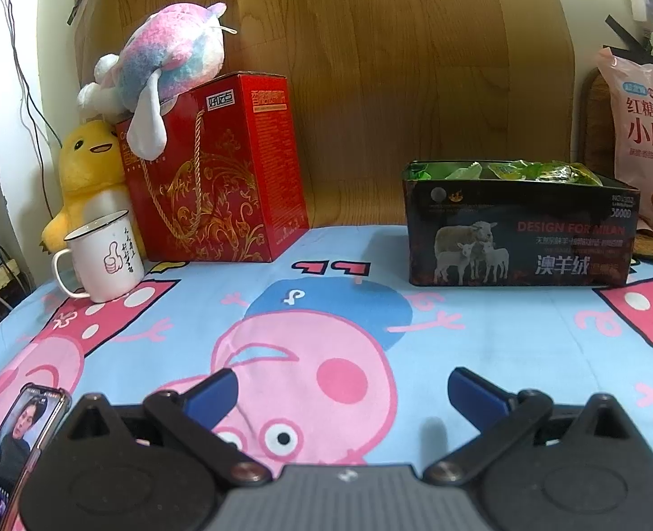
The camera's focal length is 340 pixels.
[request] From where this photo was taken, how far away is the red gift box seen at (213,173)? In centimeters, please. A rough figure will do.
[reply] 33 cm
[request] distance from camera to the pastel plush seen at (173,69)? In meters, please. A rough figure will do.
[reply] 0.28 m
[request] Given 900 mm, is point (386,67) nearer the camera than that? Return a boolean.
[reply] true
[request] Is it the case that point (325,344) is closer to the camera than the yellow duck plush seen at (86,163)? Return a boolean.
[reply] true
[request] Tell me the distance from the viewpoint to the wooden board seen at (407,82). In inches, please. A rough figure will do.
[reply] 14 in
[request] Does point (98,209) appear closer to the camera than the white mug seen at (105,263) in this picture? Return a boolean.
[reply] false
